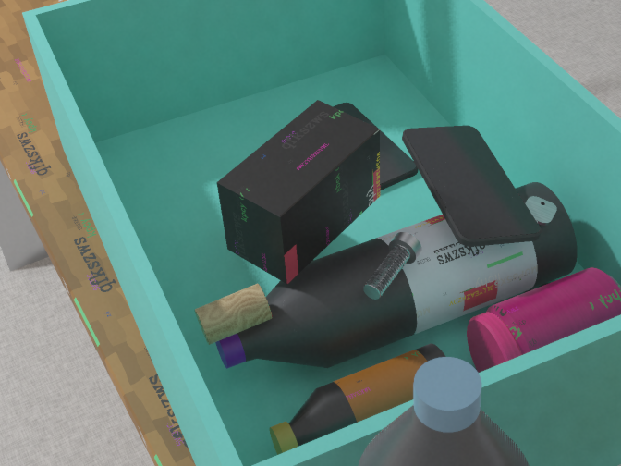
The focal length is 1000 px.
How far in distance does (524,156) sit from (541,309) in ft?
0.707

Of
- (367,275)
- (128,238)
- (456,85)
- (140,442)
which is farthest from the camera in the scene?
(140,442)

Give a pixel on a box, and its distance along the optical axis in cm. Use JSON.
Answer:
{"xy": [300, 190], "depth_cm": 76.9}

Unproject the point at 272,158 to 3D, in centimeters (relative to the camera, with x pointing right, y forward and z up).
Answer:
(-3.0, 79.6, 5.9)

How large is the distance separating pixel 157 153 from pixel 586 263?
0.465 m

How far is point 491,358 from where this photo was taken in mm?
789

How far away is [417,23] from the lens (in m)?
1.078

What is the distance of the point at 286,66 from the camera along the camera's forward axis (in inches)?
45.03

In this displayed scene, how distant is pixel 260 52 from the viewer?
1118 mm

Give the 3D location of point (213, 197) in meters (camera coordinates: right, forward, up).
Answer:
(-0.098, 1.023, 0.036)

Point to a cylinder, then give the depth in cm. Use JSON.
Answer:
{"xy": [233, 313], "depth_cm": 77.7}

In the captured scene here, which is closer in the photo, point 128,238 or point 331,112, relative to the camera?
point 128,238

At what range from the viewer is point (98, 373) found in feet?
6.126

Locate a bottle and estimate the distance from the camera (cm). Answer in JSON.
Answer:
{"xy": [413, 302], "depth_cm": 81.3}

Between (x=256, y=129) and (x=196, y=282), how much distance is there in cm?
23.4

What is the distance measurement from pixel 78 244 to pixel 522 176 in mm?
439

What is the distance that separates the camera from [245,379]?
0.847 metres

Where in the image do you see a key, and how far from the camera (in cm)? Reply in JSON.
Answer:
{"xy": [541, 211], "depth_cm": 84.2}

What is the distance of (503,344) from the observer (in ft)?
2.512

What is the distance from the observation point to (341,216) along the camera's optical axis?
0.829m

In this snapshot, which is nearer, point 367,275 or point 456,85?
point 367,275
